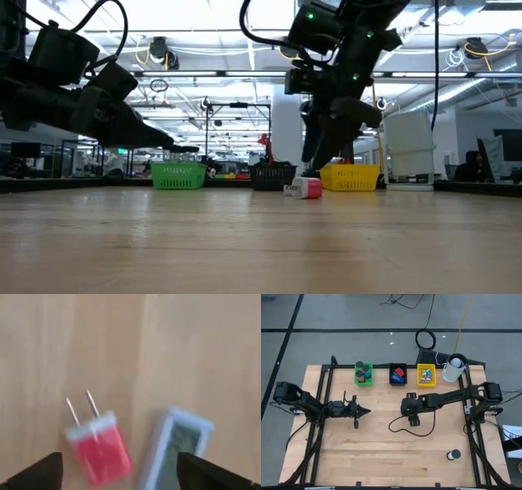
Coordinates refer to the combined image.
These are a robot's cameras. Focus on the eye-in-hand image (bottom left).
Operator: How close are the fingertips to the red plug adapter at (x=101, y=451), distance-wise in inches?
Robot: approximately 0.8 inches
